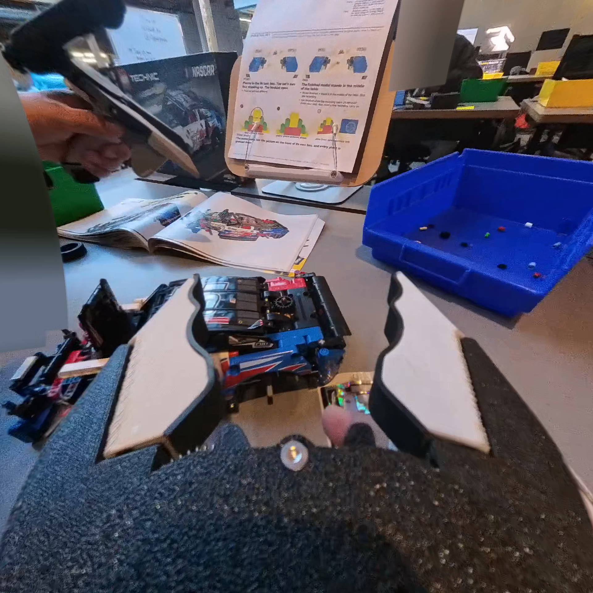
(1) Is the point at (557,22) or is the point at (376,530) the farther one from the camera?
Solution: the point at (557,22)
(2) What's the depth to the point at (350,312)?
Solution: 29.5 cm from the camera.
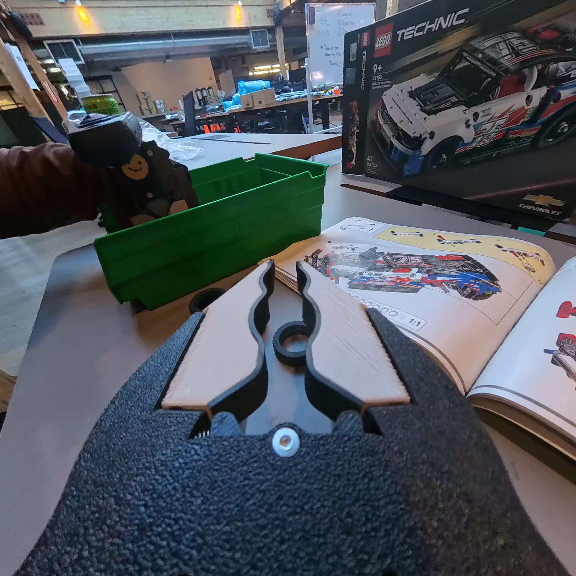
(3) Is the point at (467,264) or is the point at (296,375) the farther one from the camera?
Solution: the point at (467,264)
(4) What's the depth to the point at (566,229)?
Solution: 31.2 cm from the camera.
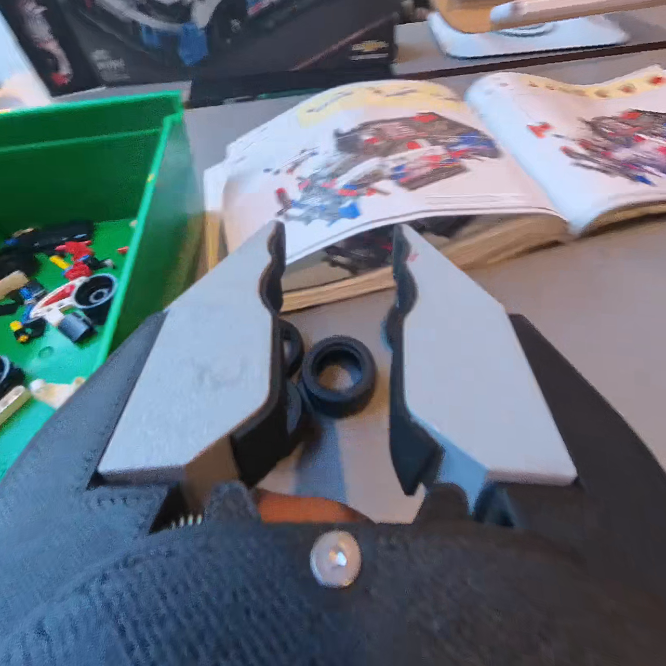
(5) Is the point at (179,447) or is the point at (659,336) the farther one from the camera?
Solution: the point at (659,336)
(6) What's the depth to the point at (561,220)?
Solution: 27.8 cm from the camera.
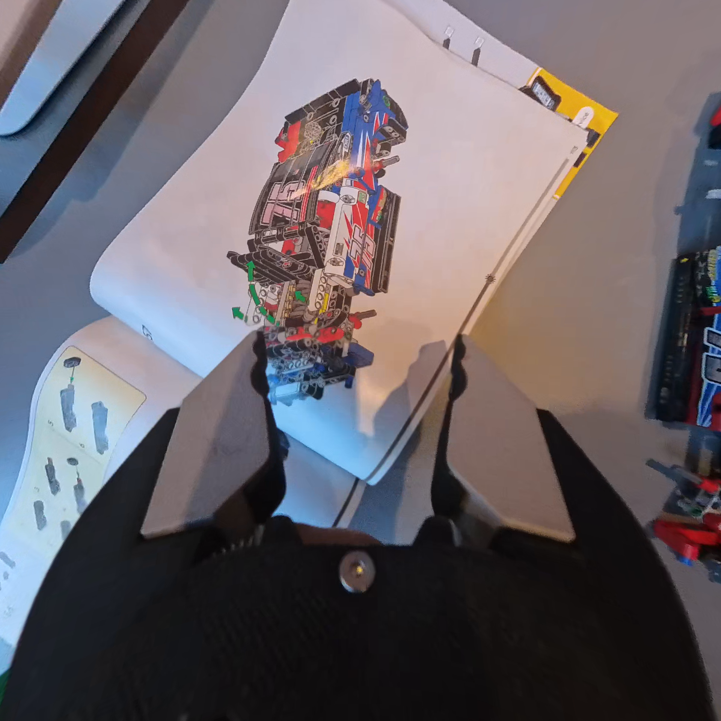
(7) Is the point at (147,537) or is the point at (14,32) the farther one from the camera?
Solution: the point at (14,32)
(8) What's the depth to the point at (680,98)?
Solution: 17.2 cm from the camera.
